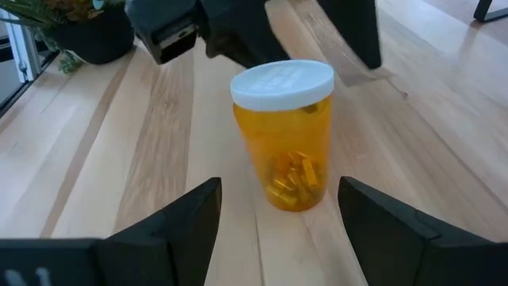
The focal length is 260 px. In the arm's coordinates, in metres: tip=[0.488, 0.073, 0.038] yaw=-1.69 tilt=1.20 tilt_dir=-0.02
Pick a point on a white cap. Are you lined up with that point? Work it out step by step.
White cap: pixel (286, 84)
Spot straight below the gripper: (295, 234)
Offset right in the image ~ 0.009 m, after correcting for the viewing angle (in raw pixels, the point is left of the landing spot)
Offset up in the image ~ 0.025 m
Image right, in the arm's axes = (cos(yaw), sin(yaw)) = (cos(-1.69), sin(-1.69)) = (-0.119, -0.993)
Image up, in the arm's axes = (-sin(yaw), cos(yaw)) = (0.993, -0.119)
Move = offset right * image right + offset up * image up = 0.009 * (-0.119, -0.993) + 0.025 * (0.993, -0.119) = (0.024, -0.012) m
New position = tip + move = (0.488, 0.073) + (0.024, -0.012) = (0.512, 0.061) m
Length of the move = sqrt(0.024**2 + (-0.012)**2) = 0.027 m
Lined up (within 0.02 m)? 0.027 >= 0.02, so no
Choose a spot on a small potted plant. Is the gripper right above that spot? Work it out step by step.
Small potted plant: pixel (83, 27)
Spot straight below the gripper: (295, 234)
Offset right in the image ~ -0.209 m
Offset up in the image ~ 0.238 m
Image right, in the arm's axes = (cos(yaw), sin(yaw)) = (cos(-1.69), sin(-1.69)) = (-0.119, -0.993)
Image up, in the arm's axes = (-sin(yaw), cos(yaw)) = (0.993, -0.119)
Move = offset right * image right + offset up * image up = -0.209 * (-0.119, -0.993) + 0.238 * (0.993, -0.119) = (0.261, 0.179) m
New position = tip + move = (0.488, 0.073) + (0.261, 0.179) = (0.749, 0.252) m
Length of the move = sqrt(0.261**2 + 0.179**2) = 0.316 m
Lined up (within 0.02 m)? 0.316 >= 0.02, so no
